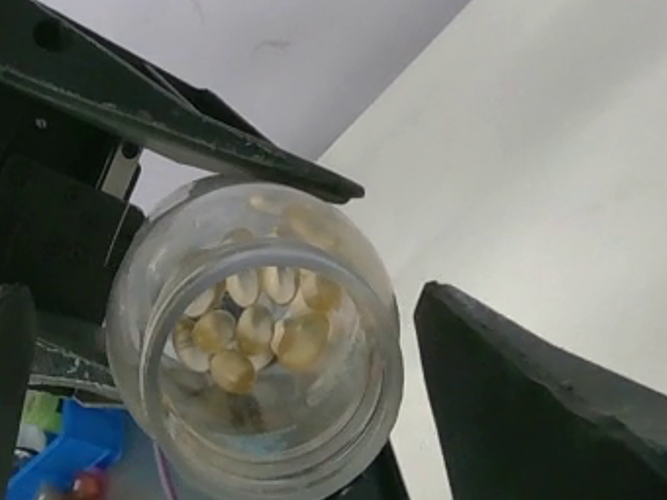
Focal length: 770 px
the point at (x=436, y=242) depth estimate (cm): 69
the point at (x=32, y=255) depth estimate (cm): 21
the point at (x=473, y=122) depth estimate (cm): 71
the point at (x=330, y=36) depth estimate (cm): 82
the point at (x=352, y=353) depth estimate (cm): 11
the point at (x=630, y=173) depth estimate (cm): 57
